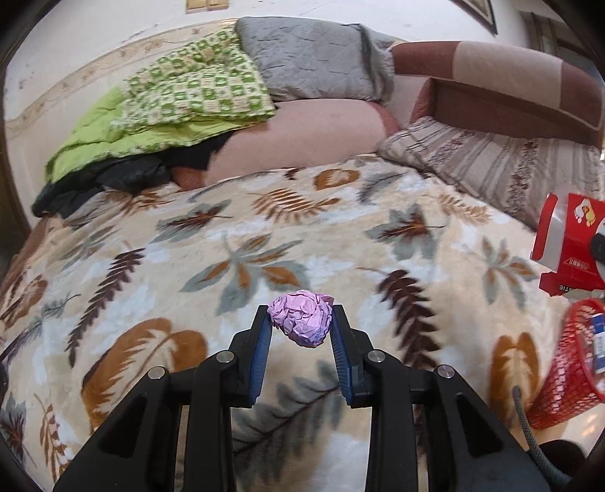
### Range to pixel (299, 150)?
1. 51.2 inches
2. 24.6 inches
2

### How much distance separates the camera from pixel (263, 63)?
1. 7.5 inches
2. 21.1 inches
3. 12.6 inches
4. 4.5 inches
2

### What's the camera's distance to pixel (219, 366)?
1. 2.8 inches
2. 5.9 inches
1

### Is pixel (494, 296) set back farther from the camera than pixel (297, 319)?
1. Yes
2. No
1

### Distance, pixel (263, 63) to pixel (297, 319)?
1. 46.6 inches
2. 72.6 inches
3. 29.9 inches
3

### Which one is farther, camera-wise: pixel (404, 252) or pixel (220, 346)?
1. pixel (404, 252)
2. pixel (220, 346)
1

